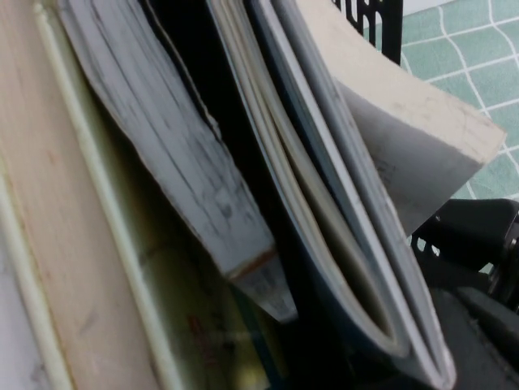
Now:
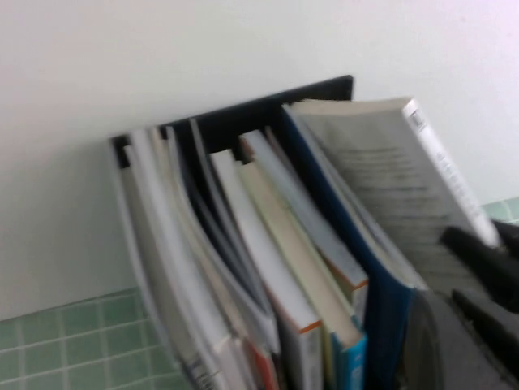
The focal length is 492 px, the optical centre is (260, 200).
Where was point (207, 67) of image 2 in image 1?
out of view
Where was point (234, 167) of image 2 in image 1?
out of view
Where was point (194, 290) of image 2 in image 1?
out of view
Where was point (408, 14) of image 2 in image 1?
out of view
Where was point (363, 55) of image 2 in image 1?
out of view
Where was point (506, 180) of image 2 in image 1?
out of view
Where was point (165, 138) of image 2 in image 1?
out of view
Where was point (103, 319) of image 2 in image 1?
out of view
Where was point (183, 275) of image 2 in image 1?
out of view
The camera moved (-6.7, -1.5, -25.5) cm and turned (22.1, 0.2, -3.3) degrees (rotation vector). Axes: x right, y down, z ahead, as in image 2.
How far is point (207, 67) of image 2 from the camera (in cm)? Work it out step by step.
In image 1: out of view, so can't triangulate
Depth ~ 45.1 cm
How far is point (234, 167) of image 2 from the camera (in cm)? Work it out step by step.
In image 1: out of view, so can't triangulate
Depth ~ 44.3 cm
